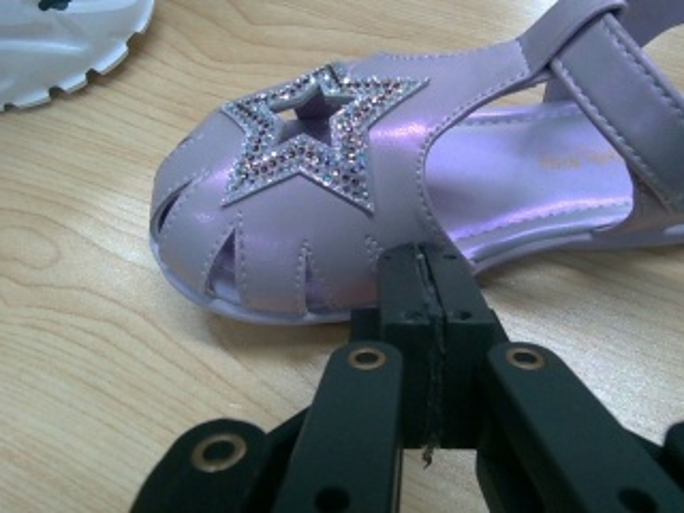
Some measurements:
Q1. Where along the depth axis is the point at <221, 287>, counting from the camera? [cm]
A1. 12.0

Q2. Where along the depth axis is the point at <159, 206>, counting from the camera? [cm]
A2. 9.9

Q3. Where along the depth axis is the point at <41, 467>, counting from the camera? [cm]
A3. 12.1

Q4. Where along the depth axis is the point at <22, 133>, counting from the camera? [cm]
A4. 17.4

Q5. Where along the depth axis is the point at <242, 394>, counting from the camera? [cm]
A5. 12.6

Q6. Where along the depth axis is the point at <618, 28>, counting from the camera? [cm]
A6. 9.4

